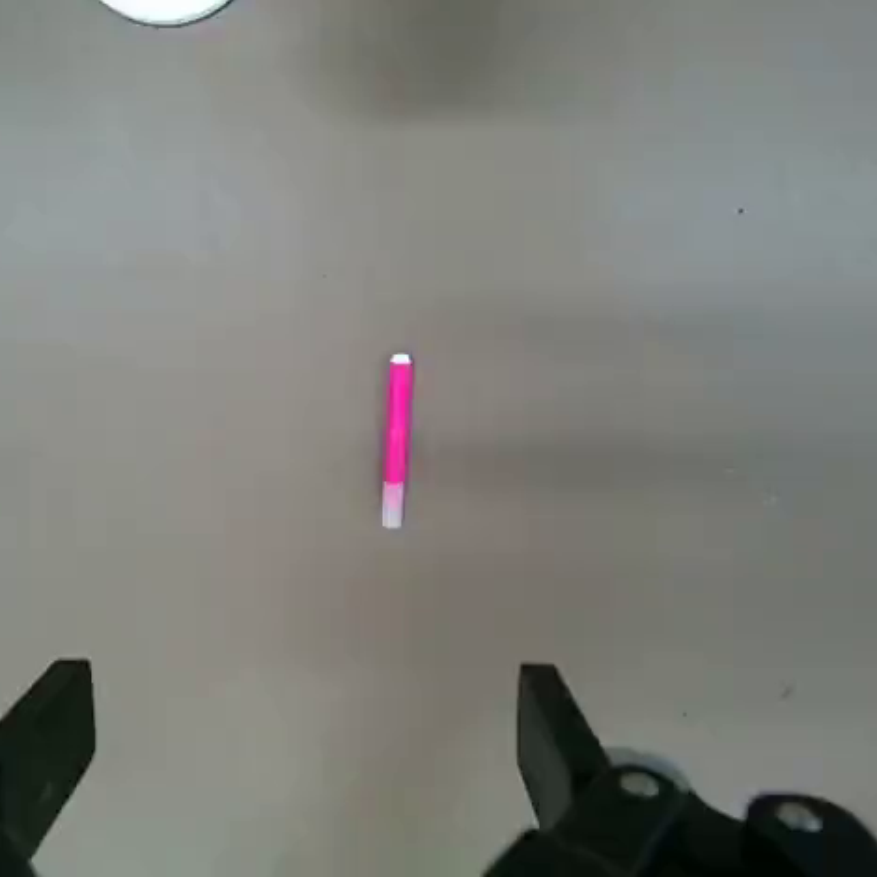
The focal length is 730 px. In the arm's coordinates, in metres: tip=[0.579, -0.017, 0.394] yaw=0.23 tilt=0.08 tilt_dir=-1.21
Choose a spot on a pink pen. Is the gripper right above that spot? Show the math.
Pink pen: at (396, 439)
Spot straight below the gripper: (340, 396)
Error right in the picture ≈ 0.042 m
Error up in the picture ≈ -0.031 m
Picture right, in the arm's axes = (cos(yaw), sin(yaw)) = (cos(0.23), sin(0.23)) = (0.974, 0.228)
Picture up, in the arm's axes = (-sin(yaw), cos(yaw)) = (-0.228, 0.974)
Move = error right × picture right + error up × picture up = 0.042 × (0.974, 0.228) + (-0.031) × (-0.228, 0.974) = (0.048, -0.021) m
Target = tip + move = (0.579, -0.017) + (0.048, -0.021) = (0.627, -0.038) m
Length of the move = √(0.048² + (-0.021)²) = 0.052 m
Lined up (within 0.02 m)? 0.052 ≥ 0.02, so no
